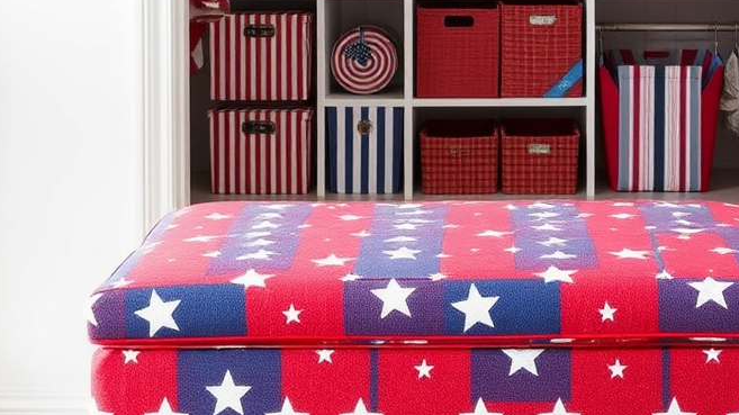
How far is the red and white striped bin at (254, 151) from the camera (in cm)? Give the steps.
Opposite edges: (209, 151), (312, 151)
Physical size ~ 30.2 cm
Size in the image = 312 - 209 = 103 px
Focal length ~ 1410 px
Depth = focal length * physical size / size in the image = 1410 * 30.2 / 103 = 413.4 cm
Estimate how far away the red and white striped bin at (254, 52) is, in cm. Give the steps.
Opposite edges: (209, 57), (313, 57)
Physical size ~ 30.7 cm
Size in the image = 313 - 209 = 104 px
Depth = focal length * physical size / size in the image = 1410 * 30.7 / 104 = 416.2 cm
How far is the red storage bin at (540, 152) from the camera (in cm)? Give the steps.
Opposite edges: (500, 157), (579, 157)
Physical size ~ 22.8 cm
Size in the image = 579 - 500 = 79 px
Depth = focal length * physical size / size in the image = 1410 * 22.8 / 79 = 406.9 cm
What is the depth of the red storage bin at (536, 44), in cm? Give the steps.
Opposite edges: (541, 2), (541, 97)
Physical size ~ 27.6 cm
Size in the image = 97 - 2 = 95 px
Depth = focal length * physical size / size in the image = 1410 * 27.6 / 95 = 409.6 cm
